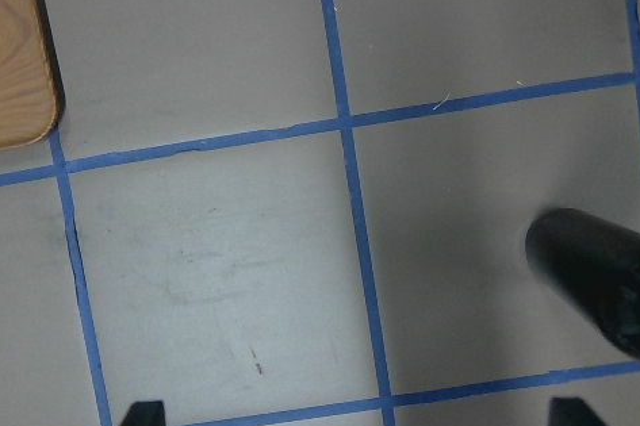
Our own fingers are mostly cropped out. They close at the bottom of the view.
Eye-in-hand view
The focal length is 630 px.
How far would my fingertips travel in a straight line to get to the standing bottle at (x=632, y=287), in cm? Roughly 26.1cm.
